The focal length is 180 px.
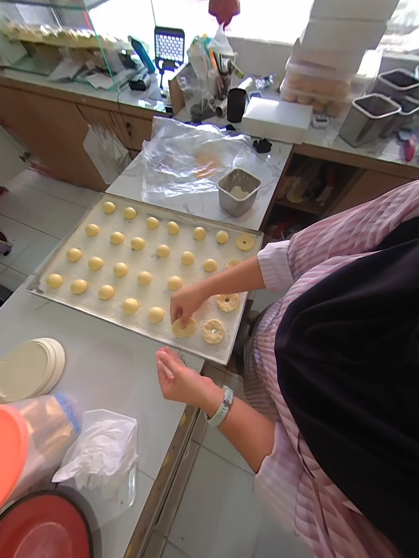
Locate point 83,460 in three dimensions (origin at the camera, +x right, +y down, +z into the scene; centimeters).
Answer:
(-24.8, 35.8, 34.7)

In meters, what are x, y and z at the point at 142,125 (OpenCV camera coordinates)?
(-0.381, -0.873, 1.005)

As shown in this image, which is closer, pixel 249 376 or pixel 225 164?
pixel 249 376

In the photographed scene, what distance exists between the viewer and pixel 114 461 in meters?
0.340

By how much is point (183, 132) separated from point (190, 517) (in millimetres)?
1903

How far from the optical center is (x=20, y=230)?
1.664m

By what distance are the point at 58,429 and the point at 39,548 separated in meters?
0.178

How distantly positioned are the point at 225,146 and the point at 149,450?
984mm

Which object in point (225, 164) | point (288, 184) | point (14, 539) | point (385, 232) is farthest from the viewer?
point (288, 184)

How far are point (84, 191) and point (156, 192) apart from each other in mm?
1730

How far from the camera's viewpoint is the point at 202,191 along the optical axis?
658mm

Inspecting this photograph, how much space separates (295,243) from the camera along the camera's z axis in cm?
34.1

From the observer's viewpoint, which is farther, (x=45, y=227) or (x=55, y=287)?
(x=45, y=227)

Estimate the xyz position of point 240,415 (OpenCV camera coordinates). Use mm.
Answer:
(52, 229, 295)

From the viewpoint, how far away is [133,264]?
1.813 feet

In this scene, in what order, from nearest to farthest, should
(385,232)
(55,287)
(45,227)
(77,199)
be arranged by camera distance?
1. (385,232)
2. (55,287)
3. (45,227)
4. (77,199)

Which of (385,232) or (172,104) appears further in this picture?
(172,104)

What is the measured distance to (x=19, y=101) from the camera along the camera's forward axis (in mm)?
1217

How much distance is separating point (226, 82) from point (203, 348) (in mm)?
1232

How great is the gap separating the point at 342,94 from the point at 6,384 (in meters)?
1.494

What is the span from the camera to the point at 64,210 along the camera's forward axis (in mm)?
1691

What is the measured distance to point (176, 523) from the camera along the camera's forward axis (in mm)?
903

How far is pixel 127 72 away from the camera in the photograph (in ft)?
3.675
